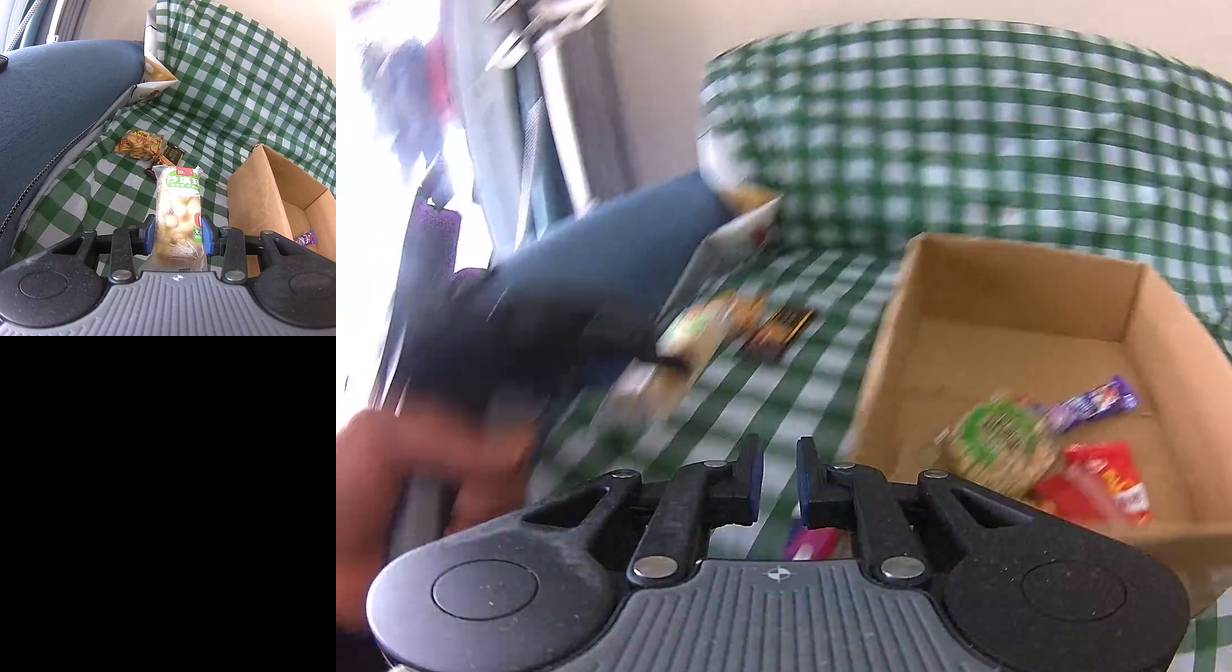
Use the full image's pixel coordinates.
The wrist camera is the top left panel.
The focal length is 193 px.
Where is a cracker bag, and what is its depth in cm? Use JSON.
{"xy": [139, 143], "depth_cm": 35.1}
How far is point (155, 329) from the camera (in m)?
0.04
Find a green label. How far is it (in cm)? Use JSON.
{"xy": [178, 204], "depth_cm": 15.5}
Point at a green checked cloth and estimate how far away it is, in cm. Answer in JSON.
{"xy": [236, 85], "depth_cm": 52.3}
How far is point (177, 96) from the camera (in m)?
0.56
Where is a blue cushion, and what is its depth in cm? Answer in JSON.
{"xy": [42, 124], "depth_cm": 18.0}
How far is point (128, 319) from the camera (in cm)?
4.1
